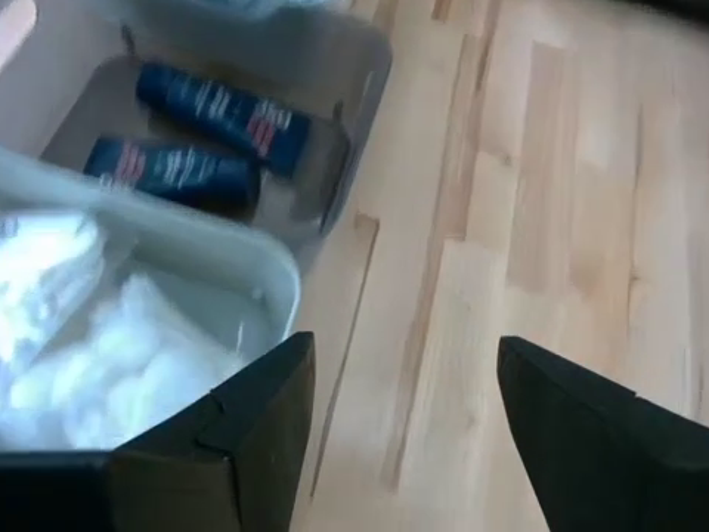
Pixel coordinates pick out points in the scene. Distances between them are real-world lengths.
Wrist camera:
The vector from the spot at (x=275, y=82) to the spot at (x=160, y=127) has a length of 80 millimeters.
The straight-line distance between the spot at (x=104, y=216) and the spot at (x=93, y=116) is 119 millimeters.
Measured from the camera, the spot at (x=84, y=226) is 212 millimeters away.
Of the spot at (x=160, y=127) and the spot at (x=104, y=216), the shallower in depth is the spot at (x=104, y=216).
